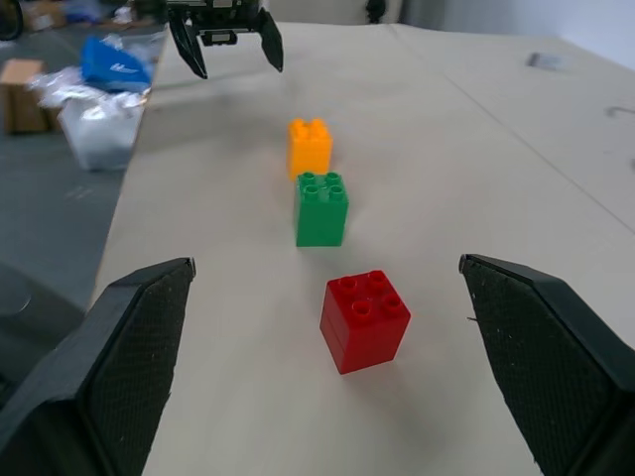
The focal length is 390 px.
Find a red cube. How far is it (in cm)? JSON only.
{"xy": [365, 318], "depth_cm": 17.9}
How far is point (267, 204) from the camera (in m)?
0.30
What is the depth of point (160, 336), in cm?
7.8
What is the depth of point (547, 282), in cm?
7.6
